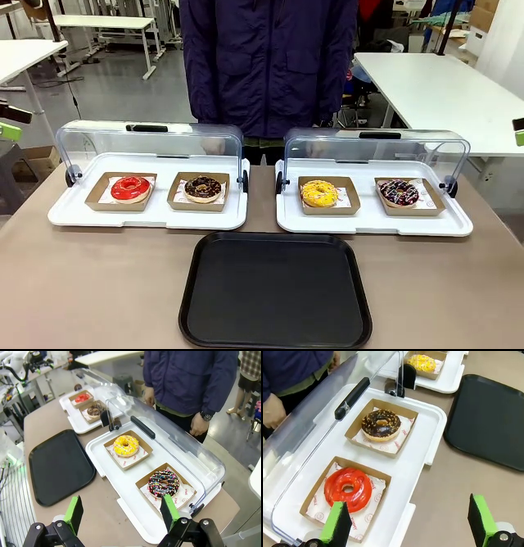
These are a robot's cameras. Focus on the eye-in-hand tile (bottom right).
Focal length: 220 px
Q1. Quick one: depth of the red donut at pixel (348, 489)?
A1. 42.9 cm

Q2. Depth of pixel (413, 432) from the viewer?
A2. 53.6 cm

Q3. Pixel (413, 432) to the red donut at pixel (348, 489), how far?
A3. 21.1 cm

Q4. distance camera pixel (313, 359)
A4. 64.8 cm

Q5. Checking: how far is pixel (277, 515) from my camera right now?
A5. 39.4 cm

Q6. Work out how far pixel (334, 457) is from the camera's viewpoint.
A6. 44.9 cm

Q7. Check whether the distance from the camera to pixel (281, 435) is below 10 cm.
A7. No

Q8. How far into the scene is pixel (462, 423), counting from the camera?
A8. 57.0 cm

